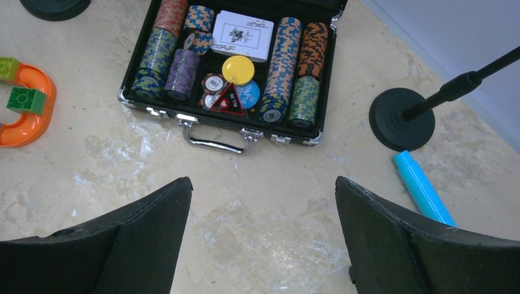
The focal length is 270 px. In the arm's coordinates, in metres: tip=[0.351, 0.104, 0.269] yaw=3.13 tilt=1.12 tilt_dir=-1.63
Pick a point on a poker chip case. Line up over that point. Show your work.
Poker chip case: at (178, 106)
Going straight down, the gripper lands at: (246, 219)
Offset right in the image ≈ -0.100 m
Offset up in the image ≈ 0.152 m
Image right, in the arm's axes = (cos(yaw), sin(yaw)) = (cos(3.13), sin(3.13)) = (-1.000, 0.012)
Image up, in the arm's axes = (-sin(yaw), cos(yaw)) = (-0.012, -1.000)
Move = offset right · image right + offset up · image up = -0.100 · (-1.000, 0.012) + 0.152 · (-0.012, -1.000) = (0.098, -0.153) m
Goal = tip + move = (0.351, 0.104) + (0.098, -0.153) = (0.449, -0.049) m
Distance to move = √(0.098² + (-0.153)²) = 0.182 m
Lined up to begin with (within 0.02 m)? 0.182 ≥ 0.02, so no
